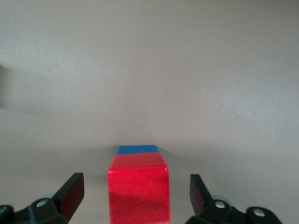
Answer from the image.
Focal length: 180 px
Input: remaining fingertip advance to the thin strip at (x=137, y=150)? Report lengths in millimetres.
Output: around 53 mm
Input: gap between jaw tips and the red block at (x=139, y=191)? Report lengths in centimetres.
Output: around 1.6 cm
